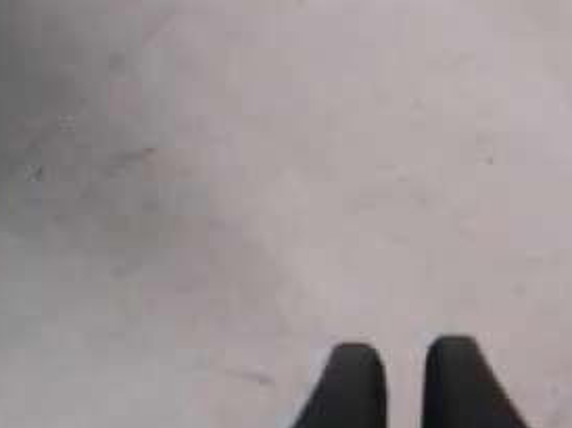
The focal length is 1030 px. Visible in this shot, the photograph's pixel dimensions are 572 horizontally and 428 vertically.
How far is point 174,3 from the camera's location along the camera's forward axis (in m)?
0.174

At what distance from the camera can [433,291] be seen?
150mm

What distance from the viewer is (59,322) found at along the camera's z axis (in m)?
0.159

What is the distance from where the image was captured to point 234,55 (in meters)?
0.168

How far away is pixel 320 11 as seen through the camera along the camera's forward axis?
0.168 metres

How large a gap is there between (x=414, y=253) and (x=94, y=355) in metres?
0.049

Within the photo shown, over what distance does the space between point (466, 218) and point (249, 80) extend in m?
0.042

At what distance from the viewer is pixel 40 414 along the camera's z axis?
155mm

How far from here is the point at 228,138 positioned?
0.538 feet

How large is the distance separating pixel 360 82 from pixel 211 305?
0.042 m

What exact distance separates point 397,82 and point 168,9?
0.135ft

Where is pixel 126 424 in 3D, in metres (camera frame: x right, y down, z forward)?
(-0.022, 0.030, 0.153)

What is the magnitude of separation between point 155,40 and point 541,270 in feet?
0.241

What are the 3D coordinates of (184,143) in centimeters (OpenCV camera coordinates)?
(-1.6, -1.1, 16.5)

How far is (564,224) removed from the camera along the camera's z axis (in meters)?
0.150

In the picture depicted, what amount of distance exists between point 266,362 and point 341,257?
0.061ft

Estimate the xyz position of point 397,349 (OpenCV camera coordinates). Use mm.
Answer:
(16, 19, 149)

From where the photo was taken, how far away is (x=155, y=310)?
15.7cm
